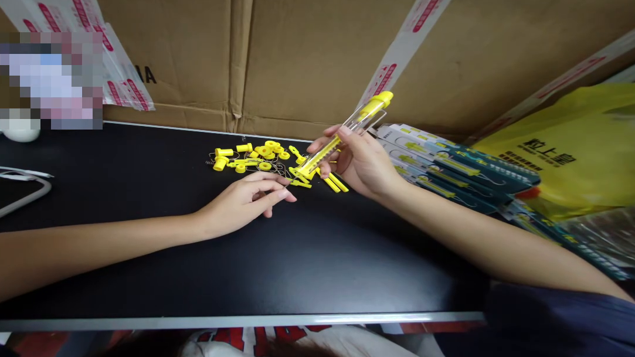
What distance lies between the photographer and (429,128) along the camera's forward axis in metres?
0.514

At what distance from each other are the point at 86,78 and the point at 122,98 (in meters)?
0.065

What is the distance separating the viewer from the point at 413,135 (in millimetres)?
416

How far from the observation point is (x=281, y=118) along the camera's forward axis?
1.278 ft

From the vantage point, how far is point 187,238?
0.167m

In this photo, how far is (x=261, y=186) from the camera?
0.225m

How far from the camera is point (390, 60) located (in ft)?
1.140

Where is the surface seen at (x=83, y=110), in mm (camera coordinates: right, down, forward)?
(-395, -156, 220)

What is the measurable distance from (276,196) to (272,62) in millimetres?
286

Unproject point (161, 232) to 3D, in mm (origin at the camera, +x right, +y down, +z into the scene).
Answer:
(-148, 70, 153)

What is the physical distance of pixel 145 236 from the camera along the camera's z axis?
0.145 m

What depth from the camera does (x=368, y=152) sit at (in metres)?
0.243

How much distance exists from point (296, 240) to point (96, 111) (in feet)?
1.499

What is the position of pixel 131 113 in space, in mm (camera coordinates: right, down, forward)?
(-364, -173, 285)

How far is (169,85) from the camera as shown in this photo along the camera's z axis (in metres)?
0.264

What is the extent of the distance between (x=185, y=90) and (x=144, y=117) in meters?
0.127

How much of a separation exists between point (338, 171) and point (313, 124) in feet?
0.652
